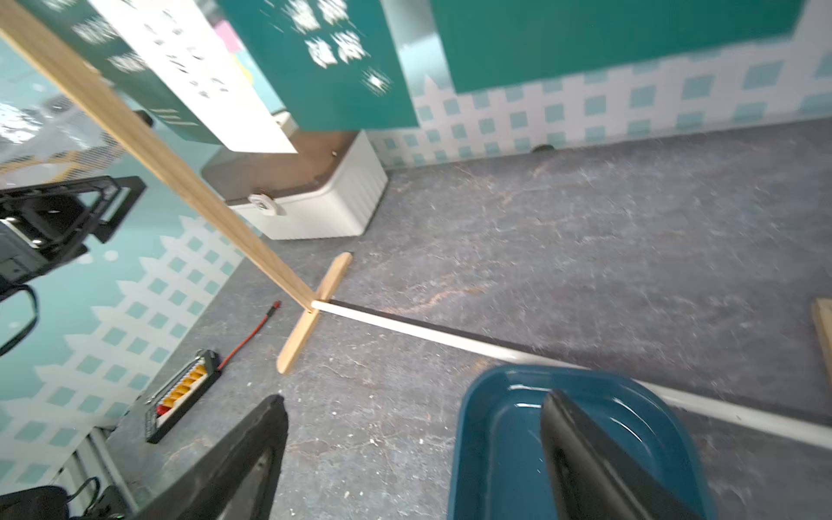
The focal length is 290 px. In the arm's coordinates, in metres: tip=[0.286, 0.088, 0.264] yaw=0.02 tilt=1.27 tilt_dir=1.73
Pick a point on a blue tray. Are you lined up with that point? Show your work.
Blue tray: at (501, 486)
Where the gripper would land if lowered straight down: (529, 510)
Error right in the picture ≈ -0.022 m
Error up in the picture ≈ 0.017 m
Picture right, in the arm's axes = (cos(yaw), sin(yaw)) = (cos(0.02), sin(0.02)) = (1.000, 0.020)
Picture up, in the arm's axes = (-sin(yaw), cos(yaw)) = (-0.020, 1.000)
Move = error right * picture right + error up * picture up = -0.022 * (1.000, 0.020) + 0.017 * (-0.020, 1.000) = (-0.022, 0.017) m
New position = tip + move = (0.286, 0.088) + (-0.022, 0.017) = (0.264, 0.105) m
Length of the move = sqrt((-0.022)^2 + 0.017^2) = 0.028 m
Lined up (within 0.02 m)? 0.028 >= 0.02, so no
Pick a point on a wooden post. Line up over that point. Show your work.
Wooden post: at (85, 80)
Where the gripper would land if lowered straight down: (529, 510)
Error right in the picture ≈ -0.253 m
Error up in the picture ≈ 0.242 m
Picture right, in the arm's axes = (cos(yaw), sin(yaw)) = (cos(0.02), sin(0.02)) = (1.000, 0.020)
Picture up, in the arm's axes = (-sin(yaw), cos(yaw)) = (-0.020, 1.000)
Move = error right * picture right + error up * picture up = -0.253 * (1.000, 0.020) + 0.242 * (-0.020, 1.000) = (-0.258, 0.237) m
New position = tip + move = (0.286, 0.088) + (-0.258, 0.237) = (0.028, 0.325) m
Length of the move = sqrt((-0.258)^2 + 0.237^2) = 0.350 m
Lined up to begin with (within 0.02 m)? 0.350 >= 0.02, so no
